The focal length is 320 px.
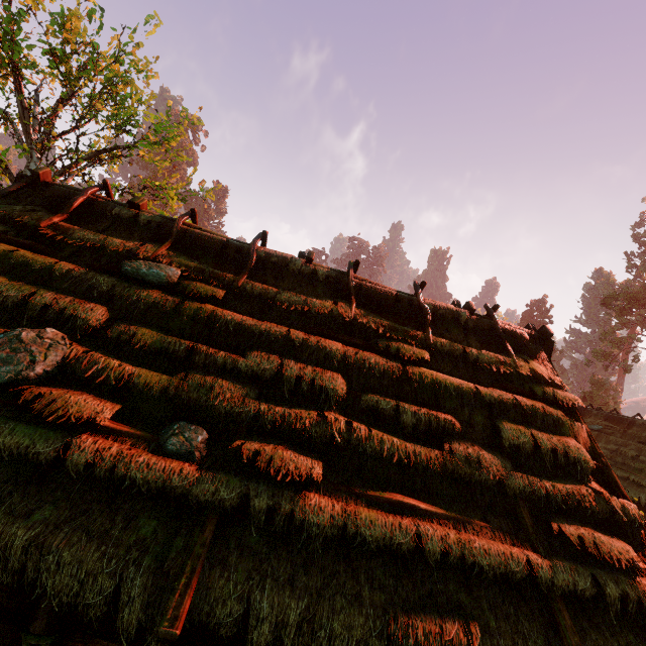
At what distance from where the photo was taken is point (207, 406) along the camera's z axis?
4367 mm

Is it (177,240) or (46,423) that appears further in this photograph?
(177,240)

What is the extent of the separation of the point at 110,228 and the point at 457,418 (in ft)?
25.1

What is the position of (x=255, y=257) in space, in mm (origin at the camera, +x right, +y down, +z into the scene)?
(-1473, -1428, 7086)

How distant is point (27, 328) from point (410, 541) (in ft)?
18.9

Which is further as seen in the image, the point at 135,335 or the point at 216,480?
the point at 135,335

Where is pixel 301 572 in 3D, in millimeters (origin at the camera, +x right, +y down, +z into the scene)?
(-223, 2562, 3312)

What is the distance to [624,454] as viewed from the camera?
20.9 m

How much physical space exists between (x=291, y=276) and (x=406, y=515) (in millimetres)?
4945

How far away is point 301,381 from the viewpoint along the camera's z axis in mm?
4941

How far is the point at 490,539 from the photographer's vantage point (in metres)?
4.03

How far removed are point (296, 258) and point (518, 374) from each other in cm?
534

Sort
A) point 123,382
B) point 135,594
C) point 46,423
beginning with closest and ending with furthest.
point 135,594
point 46,423
point 123,382

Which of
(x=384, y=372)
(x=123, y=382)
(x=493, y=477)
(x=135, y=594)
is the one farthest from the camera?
(x=384, y=372)

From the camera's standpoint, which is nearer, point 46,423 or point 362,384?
point 46,423

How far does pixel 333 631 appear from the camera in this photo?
3086mm

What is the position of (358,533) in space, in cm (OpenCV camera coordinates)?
(40, 235, 361)

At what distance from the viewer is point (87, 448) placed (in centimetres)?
347

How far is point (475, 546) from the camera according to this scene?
3.82 metres

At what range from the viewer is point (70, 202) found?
6.45 metres

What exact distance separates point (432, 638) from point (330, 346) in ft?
12.3

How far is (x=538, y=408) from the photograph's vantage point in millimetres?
5906

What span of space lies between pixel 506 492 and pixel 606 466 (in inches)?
96.2
